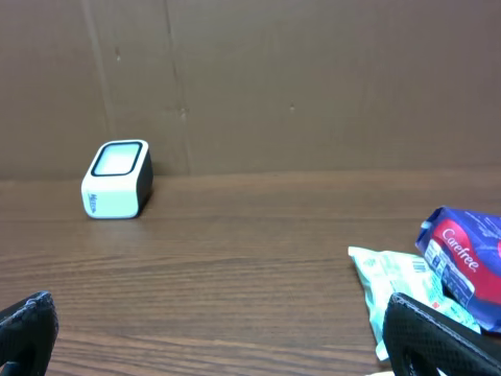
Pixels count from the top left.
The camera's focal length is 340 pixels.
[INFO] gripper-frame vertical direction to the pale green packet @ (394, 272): Down
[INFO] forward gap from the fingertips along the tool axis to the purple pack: 147mm
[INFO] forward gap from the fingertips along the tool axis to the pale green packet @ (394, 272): 190mm
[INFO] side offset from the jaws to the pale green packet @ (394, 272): Right by 168mm
